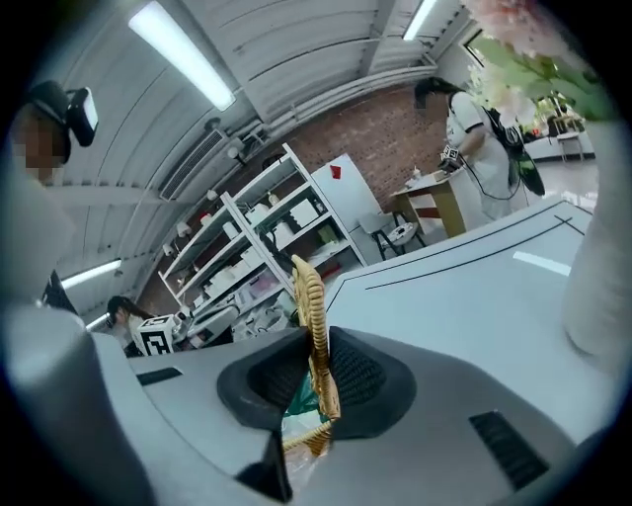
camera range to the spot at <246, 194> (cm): 175.4
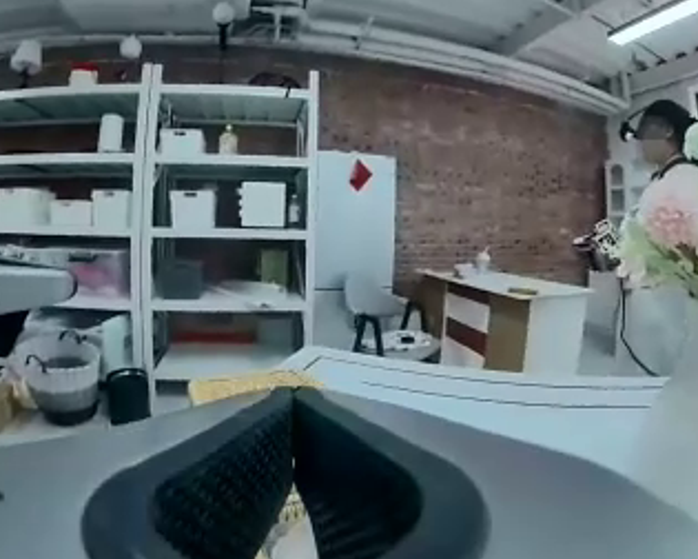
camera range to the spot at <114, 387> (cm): 148.5
